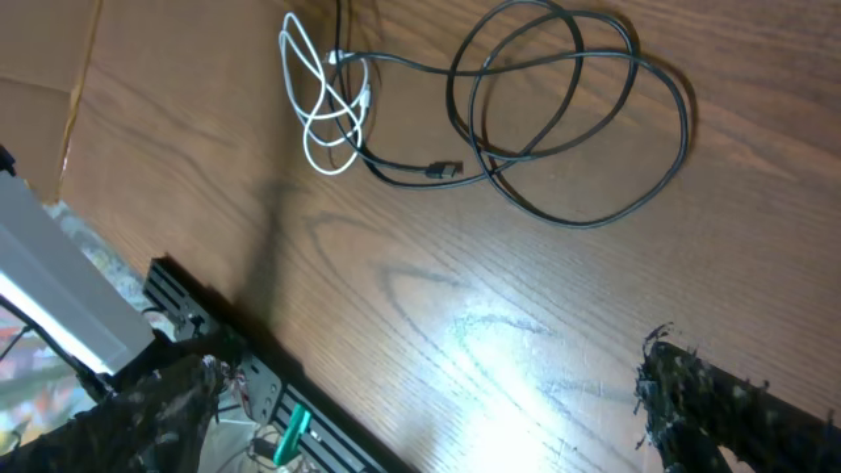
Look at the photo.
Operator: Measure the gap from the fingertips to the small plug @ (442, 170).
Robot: 0.329 m
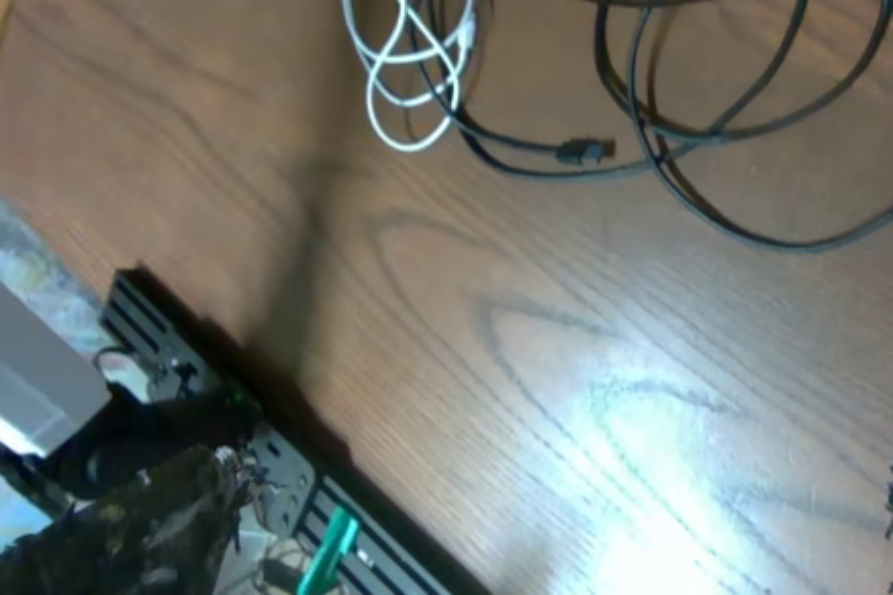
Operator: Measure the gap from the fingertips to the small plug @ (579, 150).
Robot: 0.330 m
